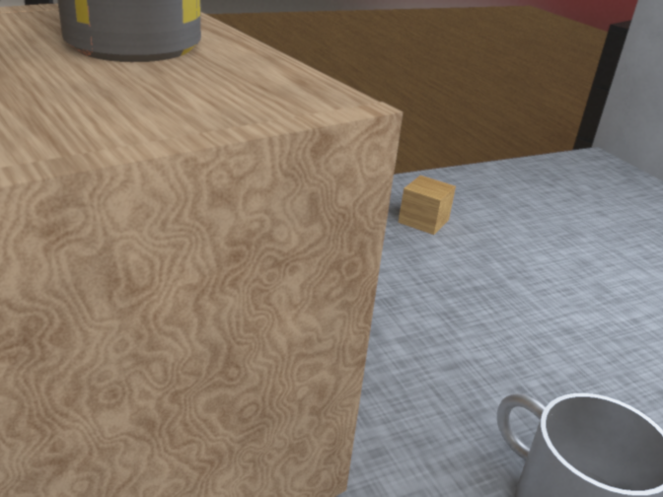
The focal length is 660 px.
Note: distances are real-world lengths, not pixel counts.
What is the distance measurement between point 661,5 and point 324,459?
0.892 m

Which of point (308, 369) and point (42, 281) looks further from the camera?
point (308, 369)

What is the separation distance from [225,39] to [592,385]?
0.452m

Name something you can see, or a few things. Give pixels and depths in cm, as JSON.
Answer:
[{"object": "cube", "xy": [426, 204], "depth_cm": 82.4}, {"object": "mug", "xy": [591, 449], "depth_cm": 51.8}]

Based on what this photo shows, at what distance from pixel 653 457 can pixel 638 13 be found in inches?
31.29

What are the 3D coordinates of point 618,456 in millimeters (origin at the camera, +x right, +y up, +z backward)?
(217, -157, -507)

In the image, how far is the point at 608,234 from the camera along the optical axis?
879mm

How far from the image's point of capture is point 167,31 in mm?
370

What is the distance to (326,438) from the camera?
0.443m

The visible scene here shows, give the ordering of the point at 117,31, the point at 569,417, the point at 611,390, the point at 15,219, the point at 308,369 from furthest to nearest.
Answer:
the point at 611,390 → the point at 569,417 → the point at 308,369 → the point at 117,31 → the point at 15,219

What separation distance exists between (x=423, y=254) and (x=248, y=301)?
0.482m

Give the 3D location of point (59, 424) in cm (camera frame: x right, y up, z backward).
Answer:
(-12.7, -8.2, -30.4)

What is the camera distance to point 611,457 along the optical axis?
51.1 cm

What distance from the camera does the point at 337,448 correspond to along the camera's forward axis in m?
0.458

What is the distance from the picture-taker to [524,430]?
0.565 m

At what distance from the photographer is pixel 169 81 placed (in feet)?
1.157

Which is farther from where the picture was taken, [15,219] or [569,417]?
[569,417]

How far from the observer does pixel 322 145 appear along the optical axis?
31.8 centimetres
